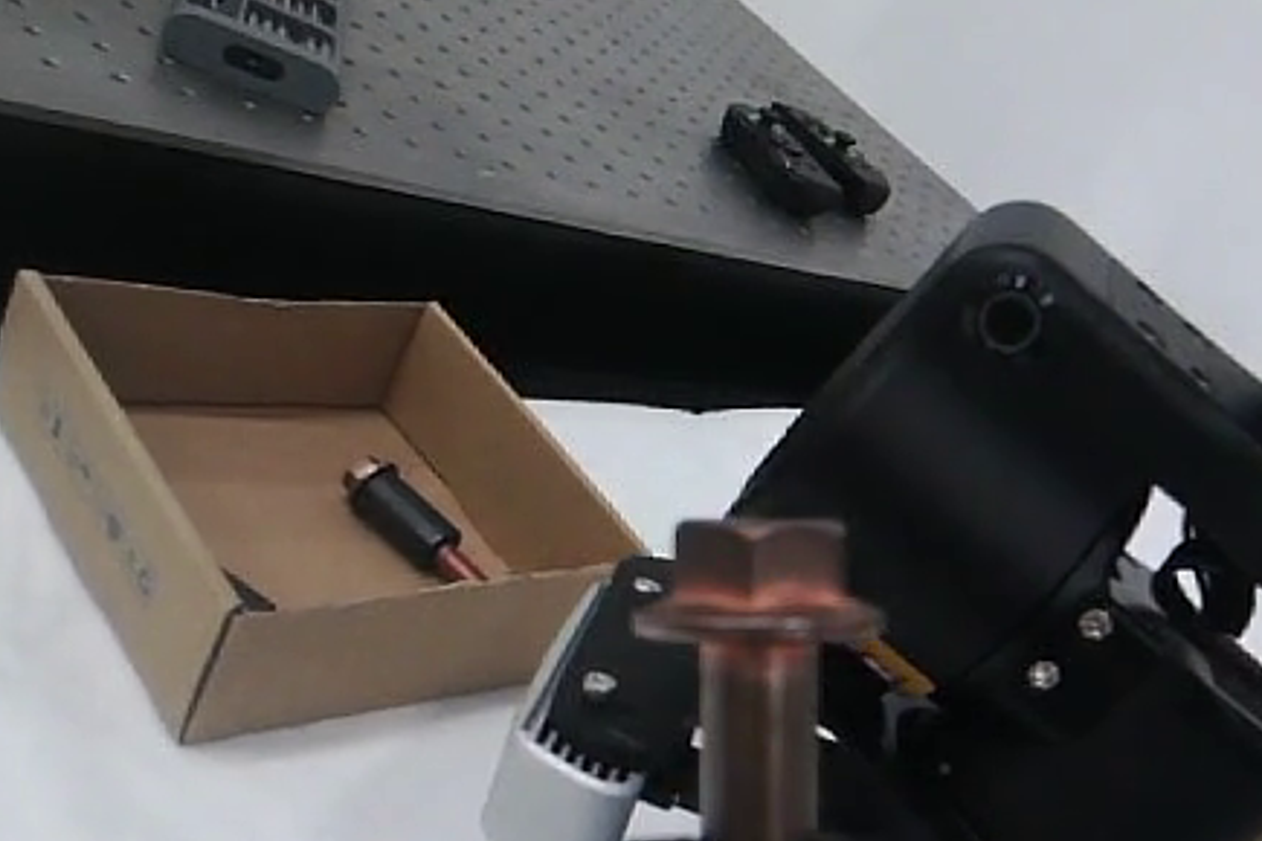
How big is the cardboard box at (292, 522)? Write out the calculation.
Physical size ≈ 17.7 cm
Endpoints: (41, 502), (639, 550)
Size in the image = √((639 − 41)² + (550 − 502)²) = 600 px
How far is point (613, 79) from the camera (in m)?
0.851
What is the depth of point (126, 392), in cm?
47.6
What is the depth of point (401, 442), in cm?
53.8
